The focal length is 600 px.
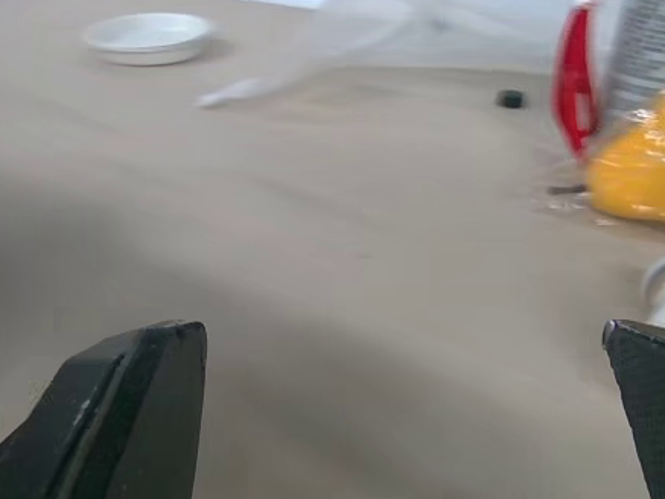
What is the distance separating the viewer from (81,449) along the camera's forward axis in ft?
0.196

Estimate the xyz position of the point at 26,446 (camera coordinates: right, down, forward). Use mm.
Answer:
(-31, 20, 60)

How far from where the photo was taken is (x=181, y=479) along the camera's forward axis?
0.081 m

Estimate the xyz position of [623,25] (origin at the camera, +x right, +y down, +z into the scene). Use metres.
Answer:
(0.146, -0.112, 0.301)

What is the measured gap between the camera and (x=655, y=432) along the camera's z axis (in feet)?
0.279

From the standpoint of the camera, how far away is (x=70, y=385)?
2.70 inches

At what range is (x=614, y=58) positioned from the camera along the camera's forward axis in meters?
0.310

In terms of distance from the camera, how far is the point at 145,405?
69 mm

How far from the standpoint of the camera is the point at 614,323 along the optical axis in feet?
0.330

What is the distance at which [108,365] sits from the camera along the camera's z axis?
0.072 metres

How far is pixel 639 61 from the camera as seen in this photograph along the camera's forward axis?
0.984 ft

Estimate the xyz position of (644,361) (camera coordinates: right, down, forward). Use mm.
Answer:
(48, 17, 89)
